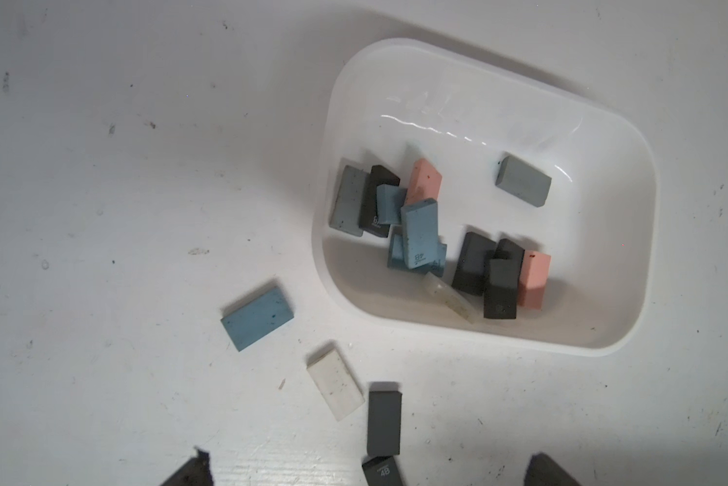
The gripper is over the pink eraser located at (534, 275) and must go to the plain white eraser located at (329, 370). Which way across the image should it move, left or right?
left
Which way in the image would the pink eraser located at (534, 275) need to slide to cover the blue eraser located at (257, 318), right or left?
left
